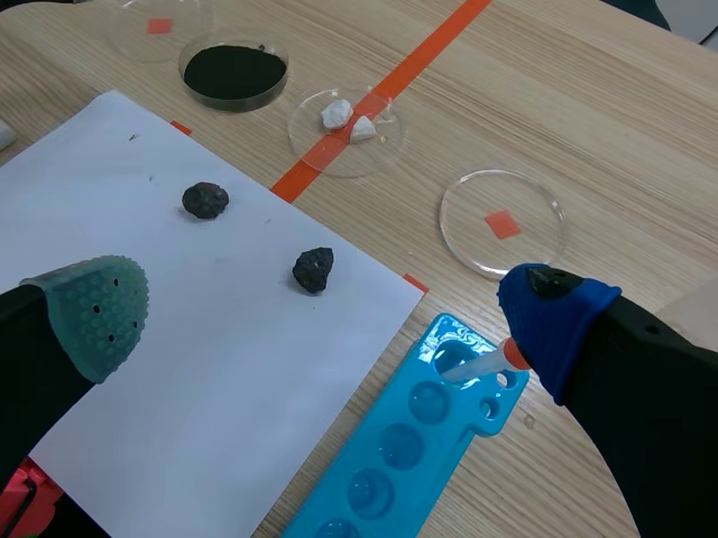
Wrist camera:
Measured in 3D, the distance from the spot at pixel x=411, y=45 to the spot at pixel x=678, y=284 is 12 in.
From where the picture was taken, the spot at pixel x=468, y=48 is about 16 in away.
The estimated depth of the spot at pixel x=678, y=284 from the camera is 12 in.
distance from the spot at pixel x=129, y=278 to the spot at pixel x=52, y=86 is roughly 14 in
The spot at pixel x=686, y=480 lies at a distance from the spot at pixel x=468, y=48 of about 16 in.
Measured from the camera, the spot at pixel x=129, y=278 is 4 in away.
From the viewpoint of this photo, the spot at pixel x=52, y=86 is 14 in away.
